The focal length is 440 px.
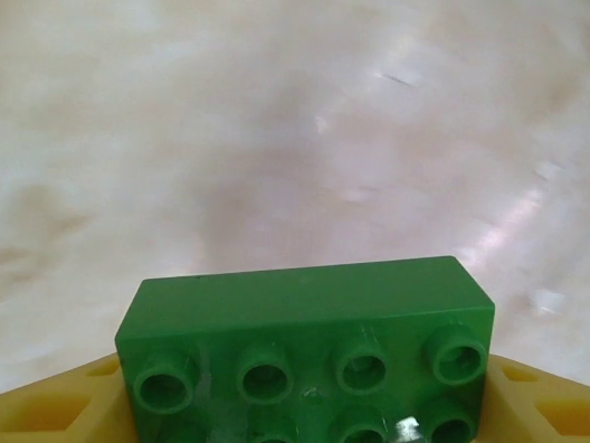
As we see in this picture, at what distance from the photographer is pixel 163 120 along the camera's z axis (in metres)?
0.172

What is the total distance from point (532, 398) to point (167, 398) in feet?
0.198

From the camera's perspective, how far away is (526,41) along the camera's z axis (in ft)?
0.559

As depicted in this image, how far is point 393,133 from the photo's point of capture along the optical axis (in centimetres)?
17.5

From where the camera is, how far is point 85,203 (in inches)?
6.94

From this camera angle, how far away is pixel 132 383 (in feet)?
0.251

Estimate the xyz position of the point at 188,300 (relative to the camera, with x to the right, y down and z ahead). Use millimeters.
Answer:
(-20, 15, 82)

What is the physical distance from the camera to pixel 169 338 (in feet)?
0.240

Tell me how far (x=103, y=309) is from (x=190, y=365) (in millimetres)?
127

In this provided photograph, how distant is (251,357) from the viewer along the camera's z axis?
0.234ft

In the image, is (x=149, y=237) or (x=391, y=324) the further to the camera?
(x=149, y=237)

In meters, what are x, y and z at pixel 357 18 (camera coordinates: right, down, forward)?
(0.024, -0.078, 0.167)

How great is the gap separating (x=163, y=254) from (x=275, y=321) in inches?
4.65

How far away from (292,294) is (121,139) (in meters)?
0.122

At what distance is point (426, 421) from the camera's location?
0.080 metres

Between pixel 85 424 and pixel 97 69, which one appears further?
pixel 97 69

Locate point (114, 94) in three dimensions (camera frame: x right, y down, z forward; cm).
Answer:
(-6.9, -4.9, 17.0)

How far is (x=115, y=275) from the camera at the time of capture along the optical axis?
0.597 ft

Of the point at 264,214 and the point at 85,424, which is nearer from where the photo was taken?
the point at 85,424

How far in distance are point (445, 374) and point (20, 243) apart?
0.563ft

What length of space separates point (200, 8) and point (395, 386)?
150 millimetres
